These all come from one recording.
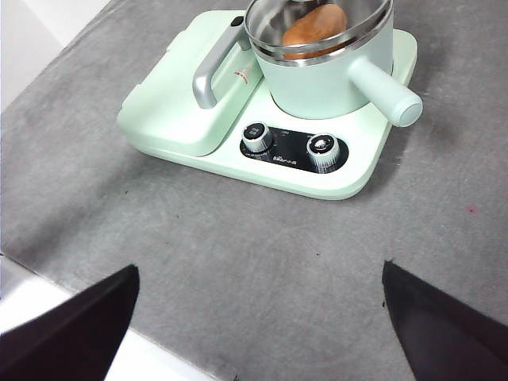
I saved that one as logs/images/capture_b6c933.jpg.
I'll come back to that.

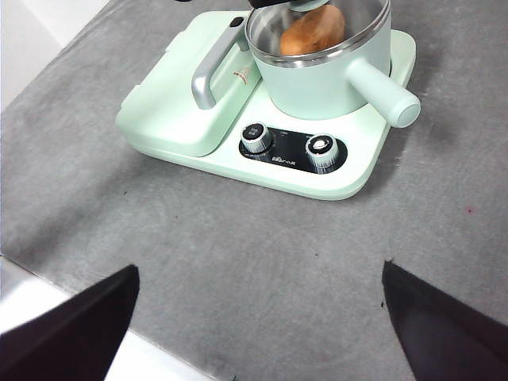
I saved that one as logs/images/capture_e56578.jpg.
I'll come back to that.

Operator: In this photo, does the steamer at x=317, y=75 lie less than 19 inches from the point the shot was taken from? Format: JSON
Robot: {"value": true}
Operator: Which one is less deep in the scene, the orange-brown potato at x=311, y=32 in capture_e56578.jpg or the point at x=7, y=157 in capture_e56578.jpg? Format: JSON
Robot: {"value": "orange-brown potato at x=311, y=32 in capture_e56578.jpg"}
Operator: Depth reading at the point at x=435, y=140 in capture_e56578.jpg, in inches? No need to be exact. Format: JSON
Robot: {"value_in": 17}
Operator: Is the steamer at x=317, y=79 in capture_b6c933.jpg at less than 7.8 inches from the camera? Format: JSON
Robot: {"value": false}
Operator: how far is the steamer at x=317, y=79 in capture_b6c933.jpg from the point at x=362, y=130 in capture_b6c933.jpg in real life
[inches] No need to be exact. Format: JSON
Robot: {"value_in": 3}
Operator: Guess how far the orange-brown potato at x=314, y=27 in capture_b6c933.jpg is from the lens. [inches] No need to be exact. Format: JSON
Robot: {"value_in": 15}
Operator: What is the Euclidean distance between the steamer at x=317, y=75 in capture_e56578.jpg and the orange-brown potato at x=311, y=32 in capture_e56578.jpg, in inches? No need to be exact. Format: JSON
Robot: {"value_in": 2}
